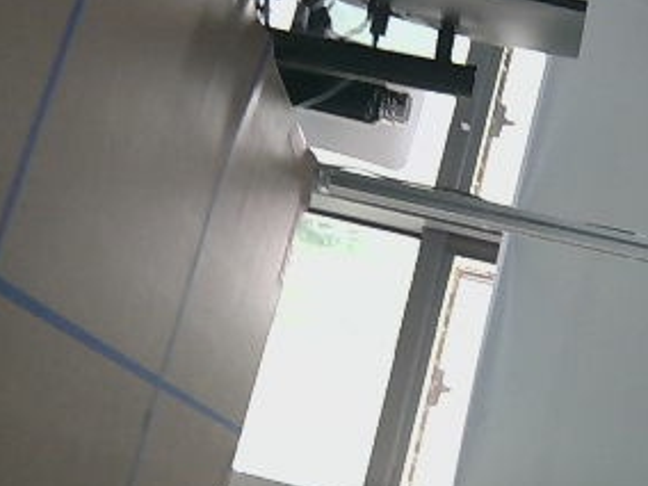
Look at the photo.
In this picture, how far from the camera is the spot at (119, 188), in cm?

90.6

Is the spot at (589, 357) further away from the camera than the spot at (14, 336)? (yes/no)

yes

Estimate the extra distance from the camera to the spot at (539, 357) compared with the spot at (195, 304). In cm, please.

151.2

